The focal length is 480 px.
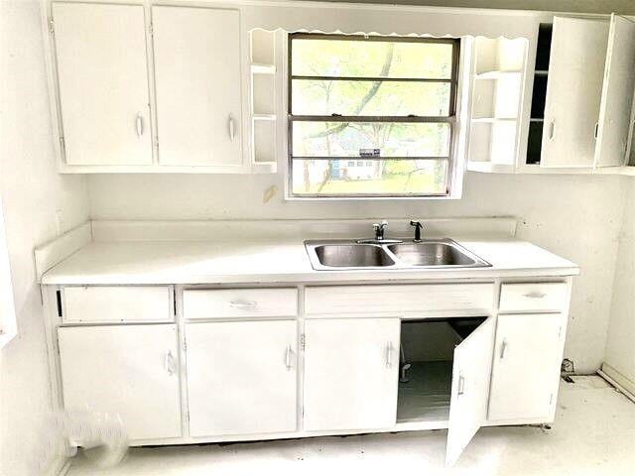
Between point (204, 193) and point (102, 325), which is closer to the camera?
point (102, 325)

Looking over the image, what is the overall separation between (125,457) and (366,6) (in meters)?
2.35

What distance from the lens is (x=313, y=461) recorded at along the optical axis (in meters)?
2.20

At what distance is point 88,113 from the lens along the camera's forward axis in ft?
7.05

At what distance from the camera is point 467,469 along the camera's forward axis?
2.16 m

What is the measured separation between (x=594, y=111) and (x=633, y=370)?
1505 millimetres

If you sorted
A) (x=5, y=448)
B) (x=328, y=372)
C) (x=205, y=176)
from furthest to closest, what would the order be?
(x=205, y=176) → (x=328, y=372) → (x=5, y=448)

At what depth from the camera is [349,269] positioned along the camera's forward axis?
208cm

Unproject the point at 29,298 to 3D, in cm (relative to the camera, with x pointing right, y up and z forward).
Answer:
(-112, -24, 186)

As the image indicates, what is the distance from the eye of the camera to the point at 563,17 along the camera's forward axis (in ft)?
7.39

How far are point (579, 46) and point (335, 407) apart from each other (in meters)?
2.03

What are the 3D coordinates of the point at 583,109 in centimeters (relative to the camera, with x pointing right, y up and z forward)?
(129, 62, 232)

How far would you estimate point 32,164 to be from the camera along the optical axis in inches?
76.5

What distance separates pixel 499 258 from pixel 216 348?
138 centimetres

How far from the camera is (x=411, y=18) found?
2254 mm

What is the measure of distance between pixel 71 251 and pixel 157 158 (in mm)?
604

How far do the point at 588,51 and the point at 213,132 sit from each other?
181 centimetres

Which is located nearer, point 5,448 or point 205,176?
point 5,448

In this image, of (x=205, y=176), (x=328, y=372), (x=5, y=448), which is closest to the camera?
(x=5, y=448)

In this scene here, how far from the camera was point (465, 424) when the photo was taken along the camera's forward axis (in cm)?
210

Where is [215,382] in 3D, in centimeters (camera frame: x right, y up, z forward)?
(-45, -64, 211)

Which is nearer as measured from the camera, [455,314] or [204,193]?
[455,314]

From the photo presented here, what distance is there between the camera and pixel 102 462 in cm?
214
